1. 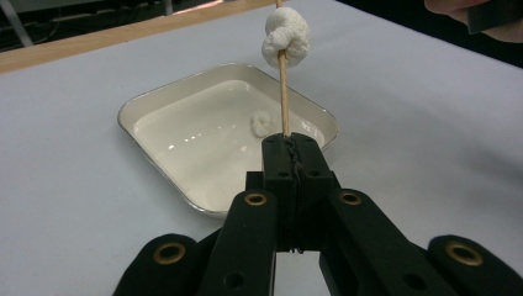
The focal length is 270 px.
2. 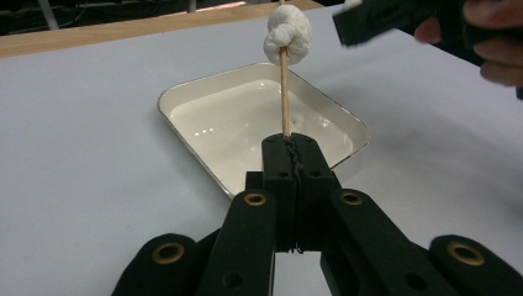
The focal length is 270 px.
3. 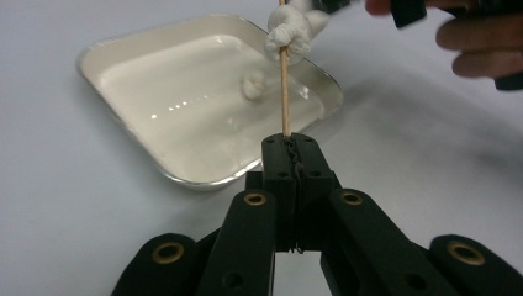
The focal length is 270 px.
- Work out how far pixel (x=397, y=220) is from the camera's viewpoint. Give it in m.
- Approx. 0.165m.
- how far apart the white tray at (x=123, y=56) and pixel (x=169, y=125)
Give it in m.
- Approx. 0.079m.
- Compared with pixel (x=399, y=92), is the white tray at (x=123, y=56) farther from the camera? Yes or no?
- No.
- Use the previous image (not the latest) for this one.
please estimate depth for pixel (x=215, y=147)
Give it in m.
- Approx. 0.226m.
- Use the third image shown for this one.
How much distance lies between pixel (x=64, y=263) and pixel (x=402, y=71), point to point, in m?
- Approx. 0.315m.
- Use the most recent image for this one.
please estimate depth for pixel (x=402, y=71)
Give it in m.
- Approx. 0.278m.
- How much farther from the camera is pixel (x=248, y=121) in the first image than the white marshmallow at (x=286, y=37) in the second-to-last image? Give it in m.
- 0.099m.
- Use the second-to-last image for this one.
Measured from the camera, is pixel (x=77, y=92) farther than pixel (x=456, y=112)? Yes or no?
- No.
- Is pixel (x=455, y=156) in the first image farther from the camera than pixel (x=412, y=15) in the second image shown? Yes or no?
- Yes.
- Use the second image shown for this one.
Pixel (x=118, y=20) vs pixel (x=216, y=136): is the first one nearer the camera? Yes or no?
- No.
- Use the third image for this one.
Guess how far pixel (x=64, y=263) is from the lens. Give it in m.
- Approx. 0.122m.
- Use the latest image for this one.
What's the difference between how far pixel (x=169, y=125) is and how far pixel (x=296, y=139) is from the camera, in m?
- Approx. 0.081m.
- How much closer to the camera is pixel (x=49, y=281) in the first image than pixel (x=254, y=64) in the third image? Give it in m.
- 0.088m.
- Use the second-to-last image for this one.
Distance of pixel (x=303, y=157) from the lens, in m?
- Approx. 0.086m.
